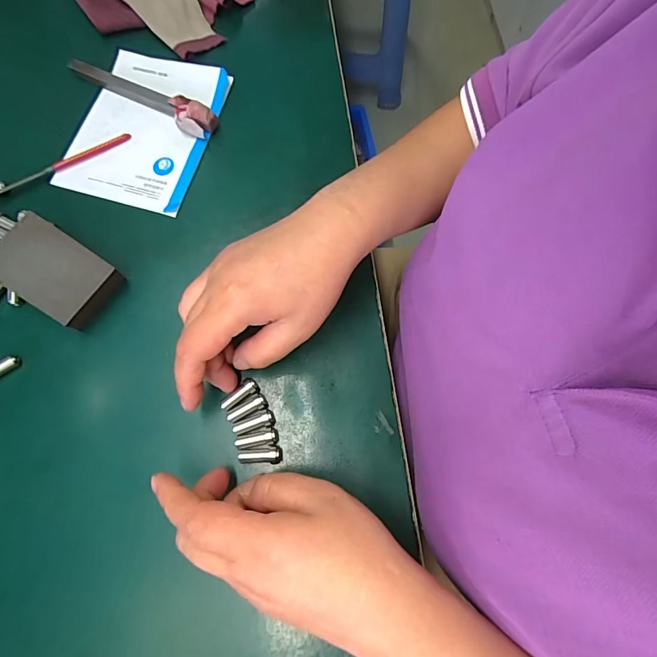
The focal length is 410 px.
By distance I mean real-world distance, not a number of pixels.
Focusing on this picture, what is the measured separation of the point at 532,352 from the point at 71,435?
28.5cm

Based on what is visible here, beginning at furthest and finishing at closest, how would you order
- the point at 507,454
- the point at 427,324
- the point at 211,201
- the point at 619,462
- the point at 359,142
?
the point at 359,142
the point at 211,201
the point at 427,324
the point at 507,454
the point at 619,462

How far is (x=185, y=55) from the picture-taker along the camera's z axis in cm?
35.8

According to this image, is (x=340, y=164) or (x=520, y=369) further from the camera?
(x=340, y=164)

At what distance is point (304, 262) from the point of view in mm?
225

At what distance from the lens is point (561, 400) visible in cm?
17.6

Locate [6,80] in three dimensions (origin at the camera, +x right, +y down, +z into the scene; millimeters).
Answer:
(-374, -287, 474)

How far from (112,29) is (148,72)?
57 mm

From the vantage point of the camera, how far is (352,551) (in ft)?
0.623

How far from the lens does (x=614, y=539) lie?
0.153m

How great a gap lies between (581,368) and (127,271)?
299 mm

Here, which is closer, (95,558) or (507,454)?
(507,454)

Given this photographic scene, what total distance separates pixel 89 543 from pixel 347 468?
0.563ft

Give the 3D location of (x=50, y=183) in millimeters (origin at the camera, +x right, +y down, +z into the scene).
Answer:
(-220, -115, 323)

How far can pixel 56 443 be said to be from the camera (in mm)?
269

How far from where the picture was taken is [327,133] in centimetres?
34.2

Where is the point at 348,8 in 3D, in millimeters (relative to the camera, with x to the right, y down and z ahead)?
(69, -1091, 1391)

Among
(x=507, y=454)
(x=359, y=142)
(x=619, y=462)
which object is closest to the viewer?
(x=619, y=462)

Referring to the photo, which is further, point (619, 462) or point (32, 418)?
point (32, 418)

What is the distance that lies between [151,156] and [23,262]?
0.132 meters

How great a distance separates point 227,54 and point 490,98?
0.767 ft

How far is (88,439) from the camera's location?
272mm

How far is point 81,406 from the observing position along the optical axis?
0.278 metres
